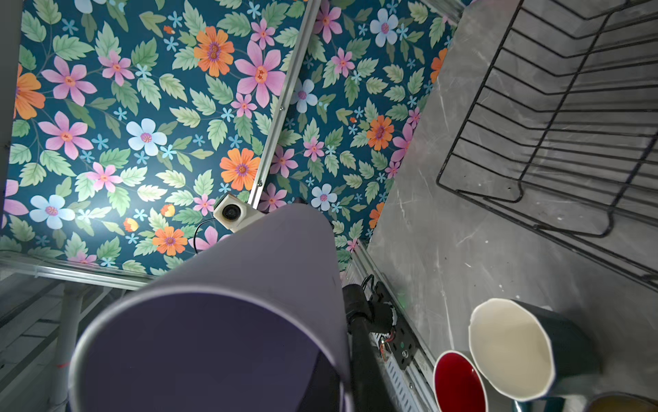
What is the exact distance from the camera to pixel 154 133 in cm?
61.3

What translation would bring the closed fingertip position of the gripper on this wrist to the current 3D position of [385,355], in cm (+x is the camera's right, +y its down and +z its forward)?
(9.7, 29.4, 44.6)

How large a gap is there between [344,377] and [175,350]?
83 mm

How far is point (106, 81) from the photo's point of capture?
559 millimetres

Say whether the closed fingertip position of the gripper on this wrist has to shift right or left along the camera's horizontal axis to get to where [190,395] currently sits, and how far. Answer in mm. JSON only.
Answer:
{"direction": "left", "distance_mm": 66}

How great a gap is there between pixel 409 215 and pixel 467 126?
239 millimetres

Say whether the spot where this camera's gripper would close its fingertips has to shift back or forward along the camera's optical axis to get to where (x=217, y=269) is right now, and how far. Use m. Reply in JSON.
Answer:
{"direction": "back", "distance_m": 0.029}

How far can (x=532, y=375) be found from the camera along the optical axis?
0.792ft

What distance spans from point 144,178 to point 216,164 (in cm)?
18.9

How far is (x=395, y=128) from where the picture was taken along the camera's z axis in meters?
0.769

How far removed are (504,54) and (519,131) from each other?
188 mm

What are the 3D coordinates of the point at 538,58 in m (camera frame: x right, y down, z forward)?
(0.339, -0.230, 0.402)

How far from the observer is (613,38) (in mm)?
309

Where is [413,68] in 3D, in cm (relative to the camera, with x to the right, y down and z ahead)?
(21.7, -38.3, 72.7)

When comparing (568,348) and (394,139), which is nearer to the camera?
(568,348)

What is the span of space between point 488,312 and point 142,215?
0.849m

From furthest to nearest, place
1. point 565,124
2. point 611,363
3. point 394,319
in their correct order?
point 394,319
point 565,124
point 611,363

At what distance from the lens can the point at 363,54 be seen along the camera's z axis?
680mm

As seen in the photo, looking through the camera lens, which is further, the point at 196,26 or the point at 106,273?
the point at 106,273

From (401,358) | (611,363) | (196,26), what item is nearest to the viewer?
(611,363)

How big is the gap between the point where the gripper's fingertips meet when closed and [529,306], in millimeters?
242

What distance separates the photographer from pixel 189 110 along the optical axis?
617 millimetres

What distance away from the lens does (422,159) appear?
2.063 ft

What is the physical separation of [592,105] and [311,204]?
2.161 feet

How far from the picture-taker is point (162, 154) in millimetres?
631

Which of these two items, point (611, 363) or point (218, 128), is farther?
point (218, 128)

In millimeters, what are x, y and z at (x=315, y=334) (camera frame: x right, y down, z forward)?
(-8, 35, 63)
